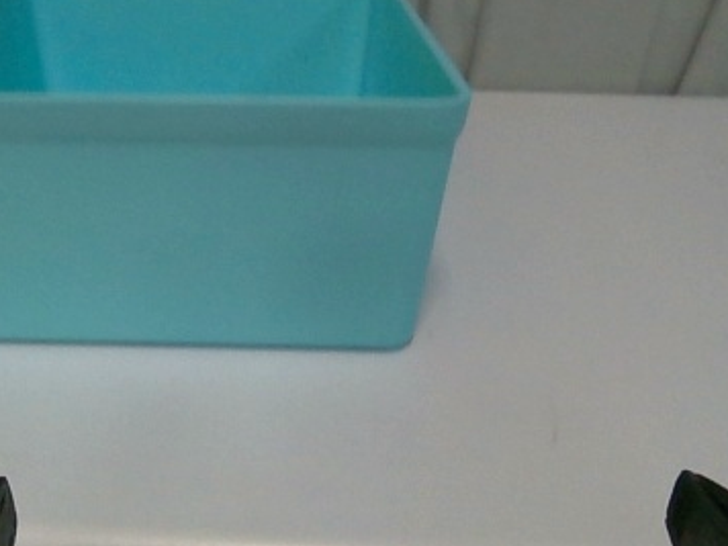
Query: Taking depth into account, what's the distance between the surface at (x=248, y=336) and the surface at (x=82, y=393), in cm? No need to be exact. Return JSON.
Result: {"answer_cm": 7}
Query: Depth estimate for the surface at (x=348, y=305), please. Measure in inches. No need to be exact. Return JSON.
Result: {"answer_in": 13}
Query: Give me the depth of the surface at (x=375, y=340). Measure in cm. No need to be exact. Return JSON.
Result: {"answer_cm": 35}
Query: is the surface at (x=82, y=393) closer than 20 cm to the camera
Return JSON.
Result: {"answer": false}
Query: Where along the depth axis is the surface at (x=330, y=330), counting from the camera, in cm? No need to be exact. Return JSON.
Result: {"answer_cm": 34}
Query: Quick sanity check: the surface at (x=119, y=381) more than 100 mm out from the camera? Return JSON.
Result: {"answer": true}
